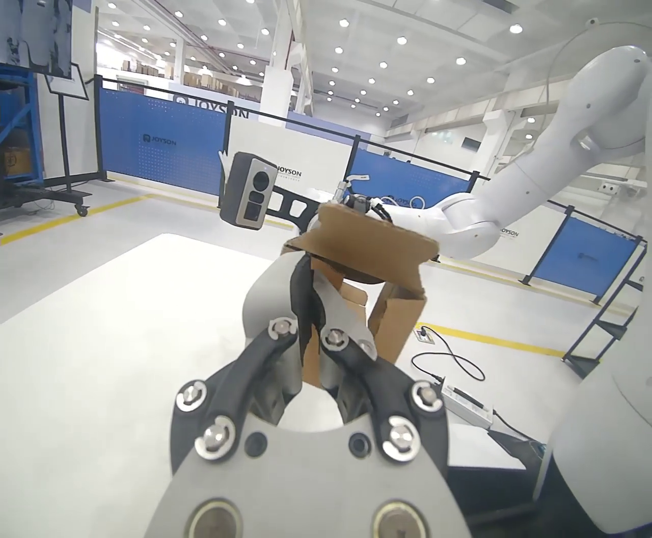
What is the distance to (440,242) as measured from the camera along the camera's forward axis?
1.476 feet

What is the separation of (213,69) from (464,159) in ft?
18.89

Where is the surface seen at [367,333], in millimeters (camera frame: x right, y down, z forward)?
(21, 22, 90)

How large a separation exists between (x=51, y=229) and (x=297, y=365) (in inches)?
97.89

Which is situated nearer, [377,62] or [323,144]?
[323,144]

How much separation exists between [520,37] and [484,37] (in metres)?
0.56

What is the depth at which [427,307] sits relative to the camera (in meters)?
2.10

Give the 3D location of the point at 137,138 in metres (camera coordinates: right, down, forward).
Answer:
(-2.026, -1.578, 2.725)

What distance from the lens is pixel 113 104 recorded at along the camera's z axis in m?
2.56

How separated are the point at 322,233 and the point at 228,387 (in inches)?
2.91

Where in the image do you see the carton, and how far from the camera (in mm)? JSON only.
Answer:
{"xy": [367, 244], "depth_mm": 107}

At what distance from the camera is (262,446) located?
6.1cm

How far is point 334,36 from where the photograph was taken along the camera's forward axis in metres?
4.54

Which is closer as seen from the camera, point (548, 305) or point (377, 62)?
point (548, 305)

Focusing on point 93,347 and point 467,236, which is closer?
point 93,347

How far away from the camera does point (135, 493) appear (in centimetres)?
20.1

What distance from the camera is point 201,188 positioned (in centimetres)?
298.0

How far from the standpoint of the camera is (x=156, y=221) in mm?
2252
